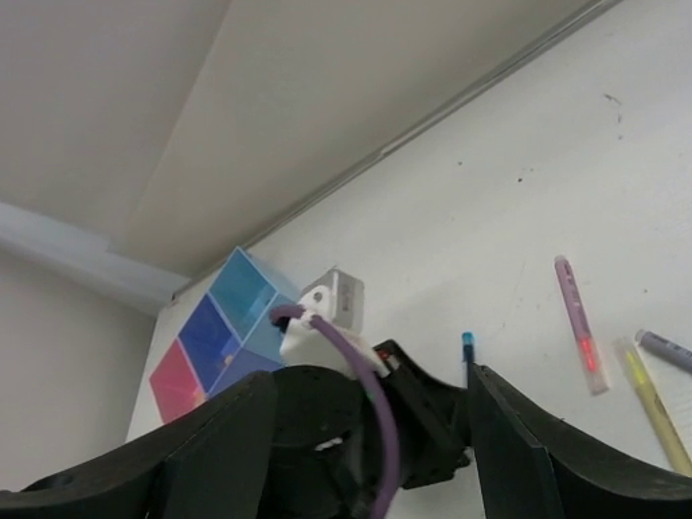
Q1. Estimate depth: the yellow pen near x=626, y=352. Answer in meters.
A1. 0.372 metres

Q2. Estimate depth: the lilac pen near x=591, y=363. Answer in meters.
A2. 0.381 metres

Q3. left or right for the lilac pen near x=591, y=363
A3. right

